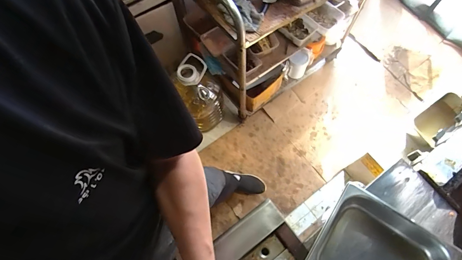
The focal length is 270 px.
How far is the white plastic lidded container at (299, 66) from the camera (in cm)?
174.4
